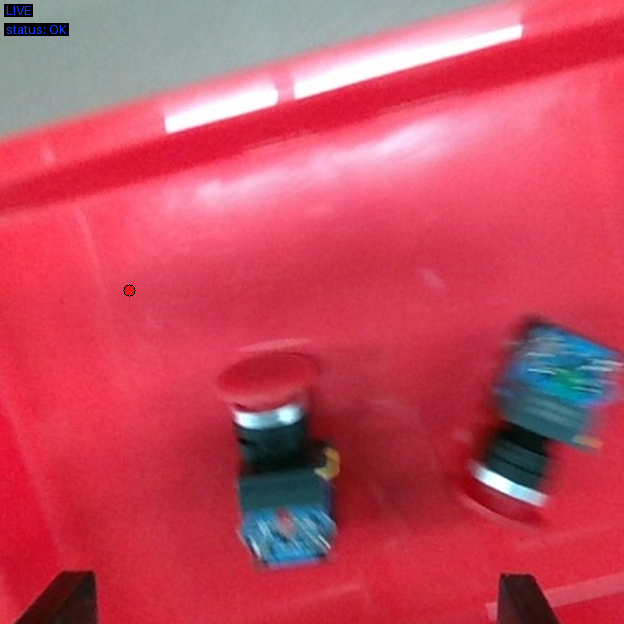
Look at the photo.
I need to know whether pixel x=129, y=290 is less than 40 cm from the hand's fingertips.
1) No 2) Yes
2)
